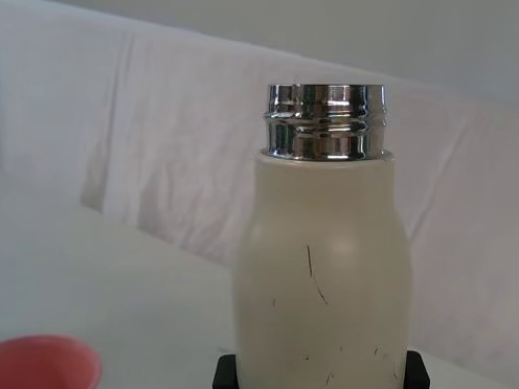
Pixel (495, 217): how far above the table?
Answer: About 17.3 centimeters
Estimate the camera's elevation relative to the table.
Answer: About 24.9 centimeters
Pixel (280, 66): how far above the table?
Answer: About 28.8 centimeters
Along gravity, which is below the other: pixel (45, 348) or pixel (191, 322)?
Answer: Pixel (191, 322)
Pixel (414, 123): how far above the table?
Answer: About 25.6 centimeters
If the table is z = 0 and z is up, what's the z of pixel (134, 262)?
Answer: About 0.0 centimeters
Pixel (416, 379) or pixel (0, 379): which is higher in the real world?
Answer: Pixel (416, 379)
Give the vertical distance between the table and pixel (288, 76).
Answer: About 27.6 centimeters
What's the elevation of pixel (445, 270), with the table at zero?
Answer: About 9.0 centimeters
